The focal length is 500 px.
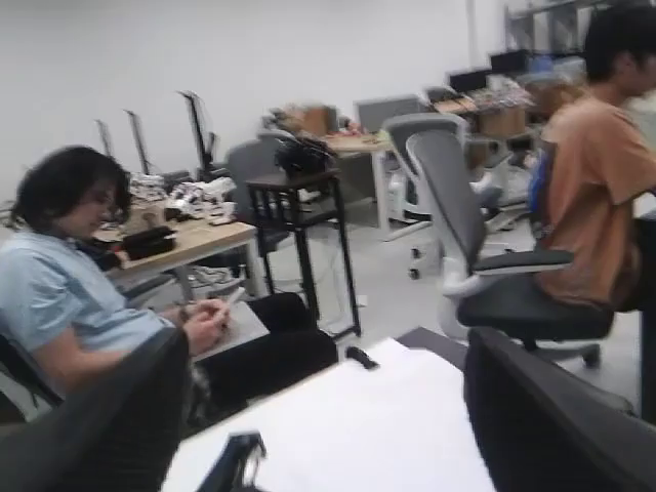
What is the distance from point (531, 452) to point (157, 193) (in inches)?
105.04

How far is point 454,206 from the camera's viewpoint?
1613 mm

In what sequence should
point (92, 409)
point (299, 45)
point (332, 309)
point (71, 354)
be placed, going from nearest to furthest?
point (92, 409) → point (71, 354) → point (332, 309) → point (299, 45)

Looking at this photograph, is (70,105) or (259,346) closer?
(259,346)

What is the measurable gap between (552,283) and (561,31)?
4.04 m

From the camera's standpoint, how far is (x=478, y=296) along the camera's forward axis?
5.519 feet

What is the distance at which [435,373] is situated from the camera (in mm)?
788

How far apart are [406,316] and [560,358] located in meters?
0.84

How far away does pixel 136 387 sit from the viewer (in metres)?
0.09

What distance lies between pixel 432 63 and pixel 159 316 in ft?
13.52

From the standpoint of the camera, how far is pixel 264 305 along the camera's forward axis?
1.54m

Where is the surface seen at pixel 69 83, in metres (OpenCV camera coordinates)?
(-1.789, -0.967, 3.515)

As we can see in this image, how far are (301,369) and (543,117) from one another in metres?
3.12

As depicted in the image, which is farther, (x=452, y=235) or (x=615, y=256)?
(x=452, y=235)

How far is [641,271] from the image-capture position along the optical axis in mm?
1353

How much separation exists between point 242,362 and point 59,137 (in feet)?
9.81

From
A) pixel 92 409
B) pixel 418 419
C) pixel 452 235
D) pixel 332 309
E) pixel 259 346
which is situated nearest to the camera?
pixel 92 409

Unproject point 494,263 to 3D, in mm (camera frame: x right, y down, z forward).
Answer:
(463, 112, 1413)

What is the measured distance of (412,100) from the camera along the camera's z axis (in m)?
3.70

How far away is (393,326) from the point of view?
2.44m

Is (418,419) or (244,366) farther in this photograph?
(244,366)

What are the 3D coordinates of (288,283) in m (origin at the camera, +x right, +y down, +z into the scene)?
(-0.234, 0.350, 2.951)

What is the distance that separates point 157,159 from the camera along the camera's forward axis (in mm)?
3844
